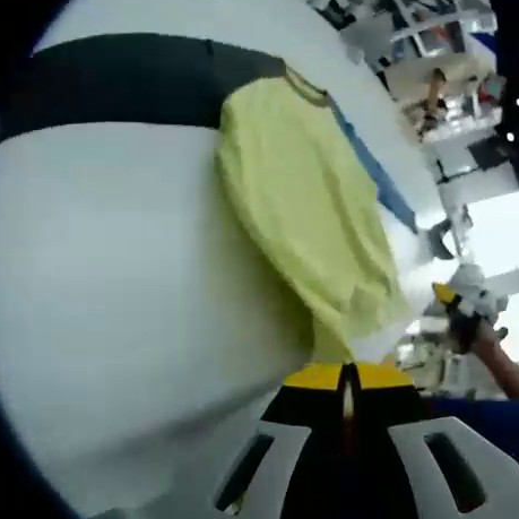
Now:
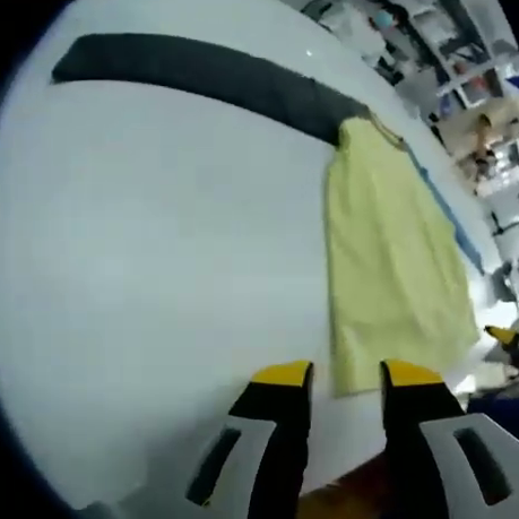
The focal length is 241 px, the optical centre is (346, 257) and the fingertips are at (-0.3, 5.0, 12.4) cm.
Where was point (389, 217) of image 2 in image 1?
[291, 185]
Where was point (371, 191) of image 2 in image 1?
[270, 158]
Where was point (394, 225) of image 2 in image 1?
[297, 193]
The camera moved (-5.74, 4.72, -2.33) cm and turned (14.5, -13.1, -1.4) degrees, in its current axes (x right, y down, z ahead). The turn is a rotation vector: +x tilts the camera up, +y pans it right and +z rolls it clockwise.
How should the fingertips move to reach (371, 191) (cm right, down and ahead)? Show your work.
In image 1: (270, 158)
Lens distortion: too large to triangulate
Depth ≈ 25.0 cm
Right of the camera ≈ 2.7 cm
Down from the camera ≈ -7.0 cm
Offset = (right, down, depth) − fingertips = (2.7, -7.0, 25.0) − (-0.3, 5.0, 12.4) = (3.0, -12.0, 12.6) cm
Is that point where the fingertips would close? no
